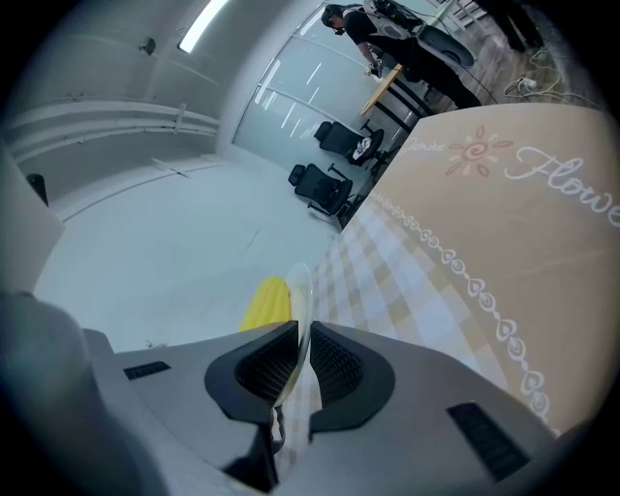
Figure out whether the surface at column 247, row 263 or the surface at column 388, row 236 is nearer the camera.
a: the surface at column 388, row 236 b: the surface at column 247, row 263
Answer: a
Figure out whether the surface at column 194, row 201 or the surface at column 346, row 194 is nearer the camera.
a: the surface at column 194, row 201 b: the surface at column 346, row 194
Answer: a
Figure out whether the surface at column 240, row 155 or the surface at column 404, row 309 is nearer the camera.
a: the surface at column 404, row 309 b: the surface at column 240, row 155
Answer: a
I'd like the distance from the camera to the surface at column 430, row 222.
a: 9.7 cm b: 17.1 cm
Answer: b
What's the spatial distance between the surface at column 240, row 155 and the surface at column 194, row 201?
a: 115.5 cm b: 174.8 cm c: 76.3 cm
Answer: b
